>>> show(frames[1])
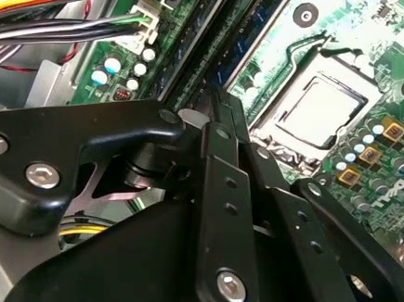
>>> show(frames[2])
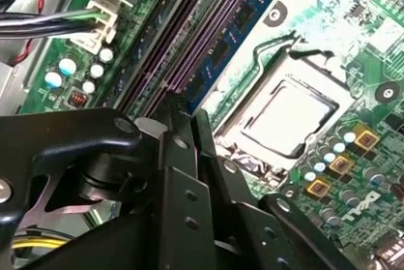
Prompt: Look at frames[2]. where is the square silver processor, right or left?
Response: right

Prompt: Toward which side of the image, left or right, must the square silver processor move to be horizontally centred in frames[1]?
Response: left

